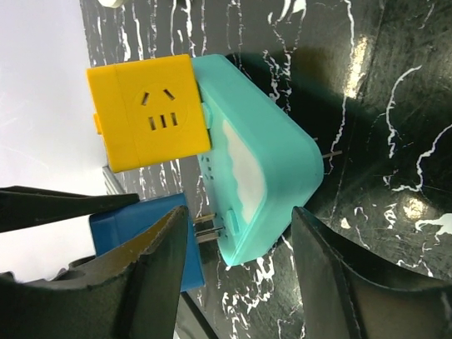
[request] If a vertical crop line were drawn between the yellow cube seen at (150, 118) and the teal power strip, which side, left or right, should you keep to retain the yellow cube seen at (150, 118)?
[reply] left
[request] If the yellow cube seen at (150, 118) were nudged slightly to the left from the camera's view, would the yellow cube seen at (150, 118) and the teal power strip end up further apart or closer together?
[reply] further apart
